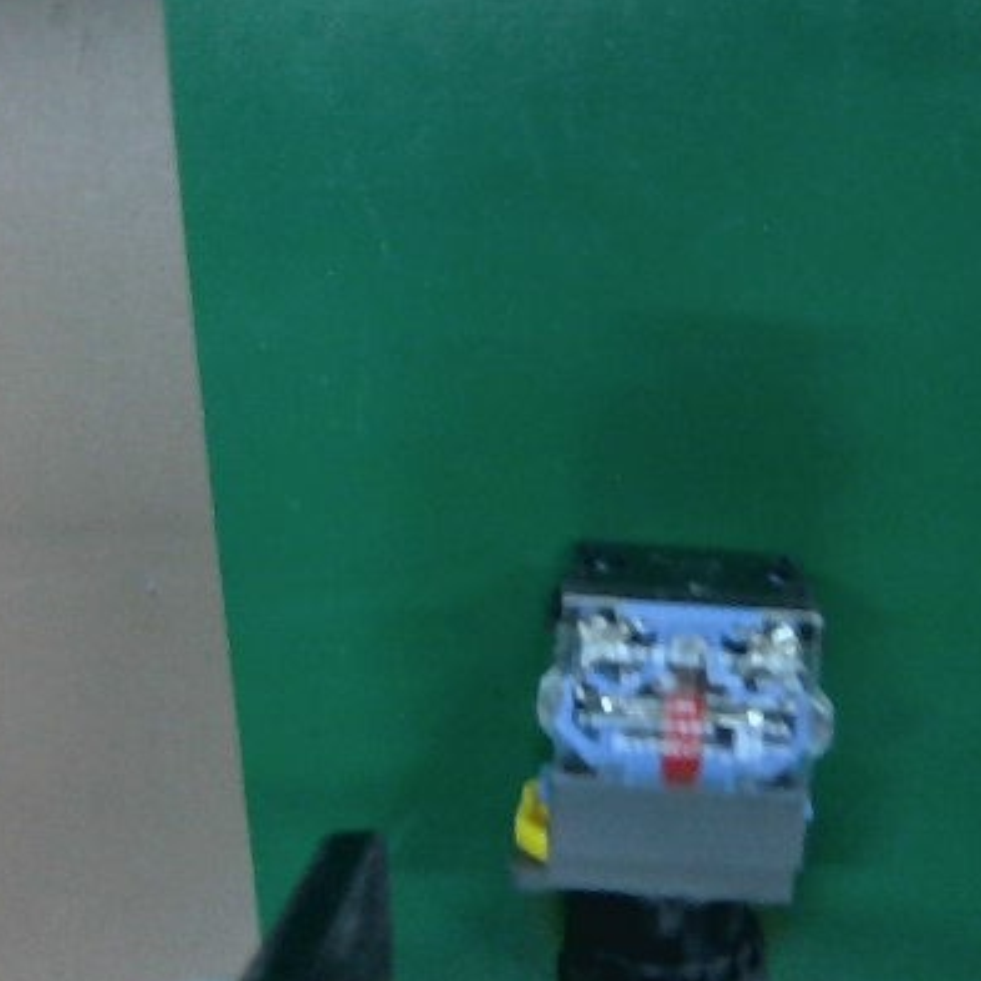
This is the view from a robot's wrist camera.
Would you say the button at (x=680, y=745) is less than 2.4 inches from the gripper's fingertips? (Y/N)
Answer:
Y.
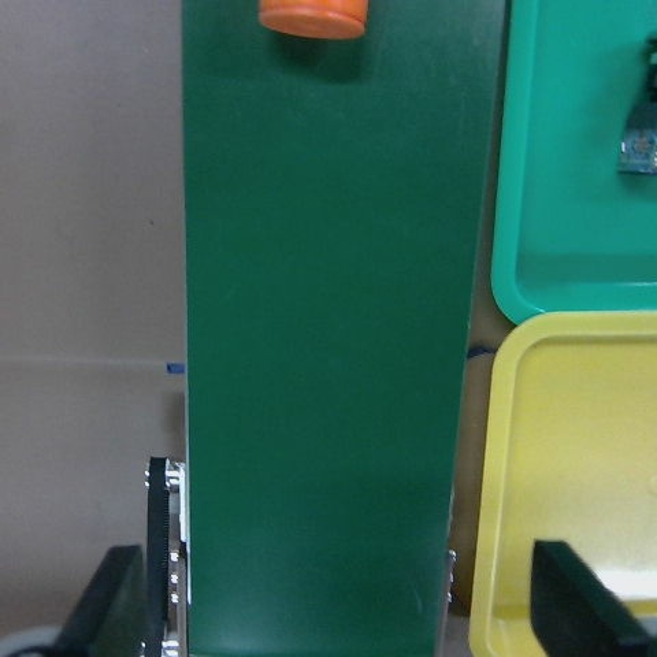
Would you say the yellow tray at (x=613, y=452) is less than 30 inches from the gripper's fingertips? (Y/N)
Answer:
Y.
